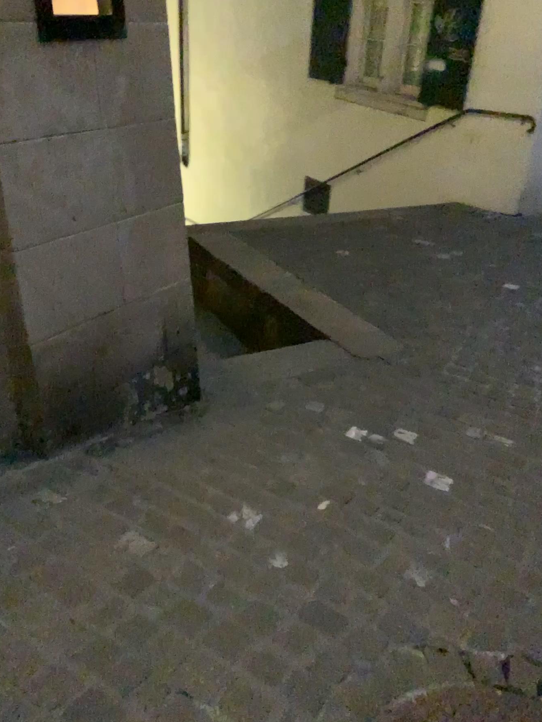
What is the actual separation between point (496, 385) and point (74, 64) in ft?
7.46

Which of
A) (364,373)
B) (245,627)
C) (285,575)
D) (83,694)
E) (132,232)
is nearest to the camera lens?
(83,694)

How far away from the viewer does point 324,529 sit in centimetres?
208

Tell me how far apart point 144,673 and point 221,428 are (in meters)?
1.23

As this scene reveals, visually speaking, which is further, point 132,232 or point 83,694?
point 132,232

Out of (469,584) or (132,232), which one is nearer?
(469,584)

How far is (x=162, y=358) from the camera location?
2.61 metres

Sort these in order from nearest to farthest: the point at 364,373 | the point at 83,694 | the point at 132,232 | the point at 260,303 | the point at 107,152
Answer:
1. the point at 83,694
2. the point at 107,152
3. the point at 132,232
4. the point at 364,373
5. the point at 260,303

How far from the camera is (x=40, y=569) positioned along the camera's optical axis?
1737 mm

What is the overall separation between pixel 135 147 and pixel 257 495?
4.10 feet

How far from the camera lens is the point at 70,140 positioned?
1.95 m

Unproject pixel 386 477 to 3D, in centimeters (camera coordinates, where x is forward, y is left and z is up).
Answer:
(240, -42, -43)

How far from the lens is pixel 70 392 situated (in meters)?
2.24

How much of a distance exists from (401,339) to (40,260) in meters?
2.10

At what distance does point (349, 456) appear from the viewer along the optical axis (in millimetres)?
2514

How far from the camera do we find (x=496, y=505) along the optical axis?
230cm

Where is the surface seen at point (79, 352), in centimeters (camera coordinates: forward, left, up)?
(222, 65, 3)

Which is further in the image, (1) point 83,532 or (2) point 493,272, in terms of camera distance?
(2) point 493,272

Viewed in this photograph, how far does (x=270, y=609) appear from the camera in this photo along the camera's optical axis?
1.74 metres

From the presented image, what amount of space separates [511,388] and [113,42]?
7.39 ft

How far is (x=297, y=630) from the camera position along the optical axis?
168 centimetres

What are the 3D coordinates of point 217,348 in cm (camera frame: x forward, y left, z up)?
(433, 35, 8)

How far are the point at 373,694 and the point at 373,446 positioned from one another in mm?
1148
